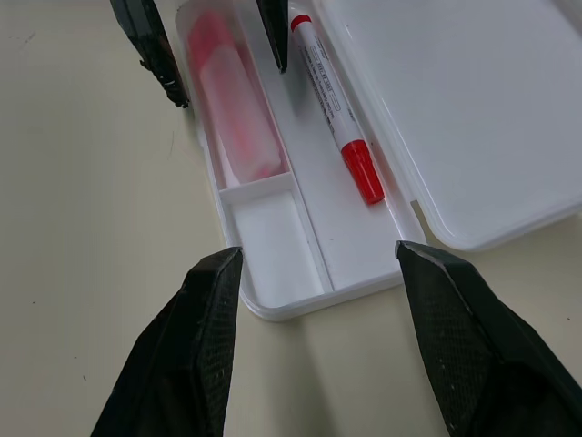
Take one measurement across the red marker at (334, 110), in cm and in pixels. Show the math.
Actual span ≈ 1.4 cm
Opposite edges: (324, 115), (348, 104)
Span in the image = √((348 − 324)² + (115 − 104)²) = 26 px
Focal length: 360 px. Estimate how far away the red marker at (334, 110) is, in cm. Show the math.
Depth = focal length × actual span ÷ span in the image = 360 × 1.4 ÷ 26 = 19.4 cm
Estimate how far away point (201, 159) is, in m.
0.191
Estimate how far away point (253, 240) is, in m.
0.173
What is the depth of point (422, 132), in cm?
17.4
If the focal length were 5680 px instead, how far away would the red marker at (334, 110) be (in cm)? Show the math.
Depth = focal length × actual span ÷ span in the image = 5680 × 1.4 ÷ 26 = 305.8 cm
